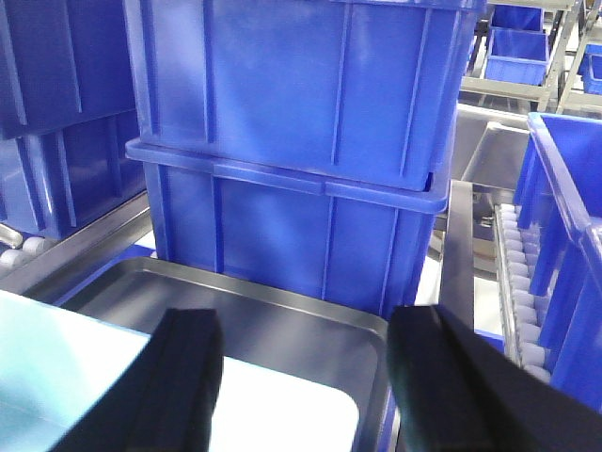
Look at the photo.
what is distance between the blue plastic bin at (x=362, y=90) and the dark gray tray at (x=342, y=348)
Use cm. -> 25.0 cm
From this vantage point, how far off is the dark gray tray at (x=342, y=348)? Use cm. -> 46.6 cm
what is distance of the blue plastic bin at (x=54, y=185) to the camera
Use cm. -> 57.4 cm
